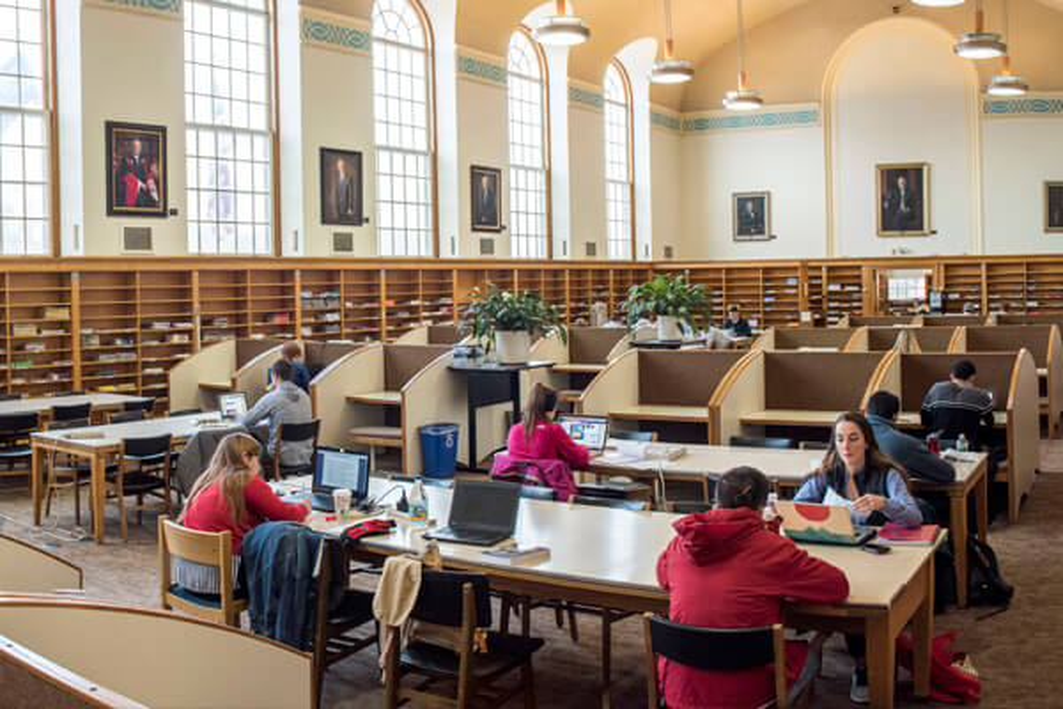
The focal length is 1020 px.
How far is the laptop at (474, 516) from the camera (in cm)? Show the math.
Opposite edges: (428, 533), (514, 532)
Physical size: about 35.8 cm
Size in the image = sqrt((514 - 428)^2 + (533 - 532)^2) = 86 px
Distance = focal length * physical size / size in the image = 1020 * 35.8 / 86 = 424.6 cm
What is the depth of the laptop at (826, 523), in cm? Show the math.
Opposite edges: (780, 523), (876, 532)
Physical size: about 36.3 cm
Size in the image = sqrt((876 - 780)^2 + (532 - 523)^2) = 96 px
Distance = focal length * physical size / size in the image = 1020 * 36.3 / 96 = 385.7 cm
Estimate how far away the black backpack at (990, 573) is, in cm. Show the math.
Opposite edges: (977, 537), (976, 607)
Physical size: about 36.6 cm
Size in the image = sqrt((977 - 976)^2 + (607 - 537)^2) = 70 px
Distance = focal length * physical size / size in the image = 1020 * 36.6 / 70 = 533.3 cm
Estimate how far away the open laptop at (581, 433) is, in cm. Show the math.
Opposite edges: (558, 422), (609, 422)
Physical size: about 30.7 cm
Size in the image = 609 - 558 = 51 px
Distance = focal length * physical size / size in the image = 1020 * 30.7 / 51 = 614.0 cm
